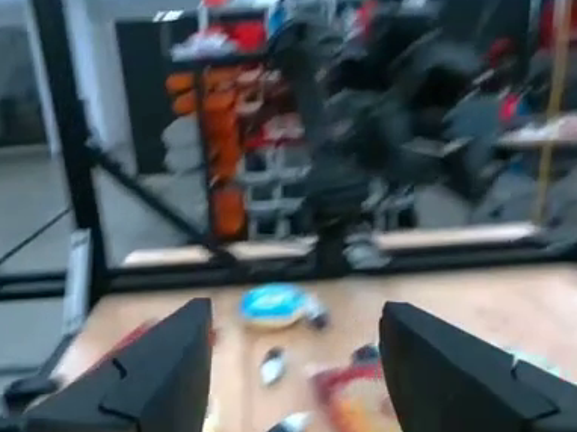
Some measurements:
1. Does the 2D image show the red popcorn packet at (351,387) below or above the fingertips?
Below
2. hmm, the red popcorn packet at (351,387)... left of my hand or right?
Right
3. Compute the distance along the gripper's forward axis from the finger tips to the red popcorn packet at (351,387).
29.2 cm
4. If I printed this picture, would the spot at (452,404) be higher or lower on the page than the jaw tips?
Lower
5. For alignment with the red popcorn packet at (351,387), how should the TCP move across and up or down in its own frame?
Right 8.9 cm, then down 24.8 cm
